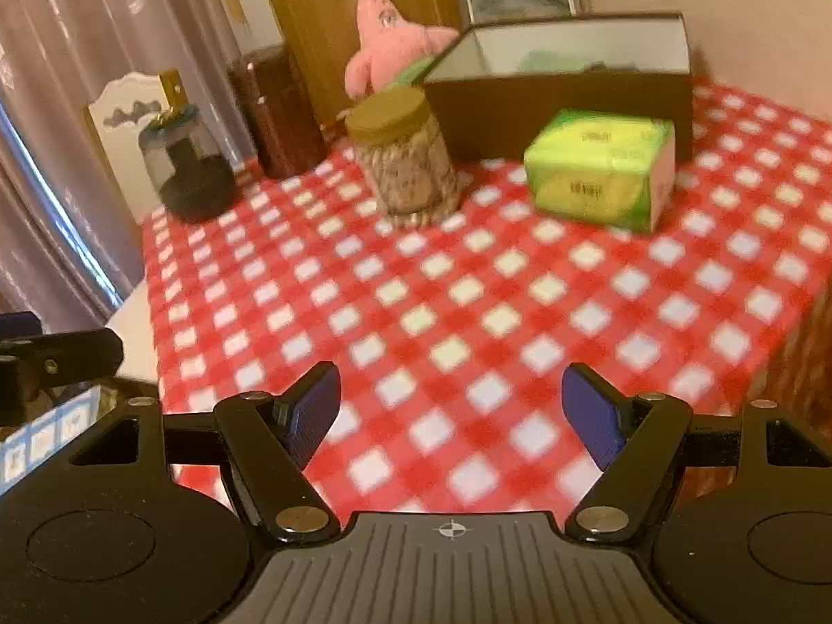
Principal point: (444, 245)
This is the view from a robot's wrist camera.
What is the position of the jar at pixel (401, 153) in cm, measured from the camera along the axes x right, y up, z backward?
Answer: (-5.1, 10.0, -52.8)
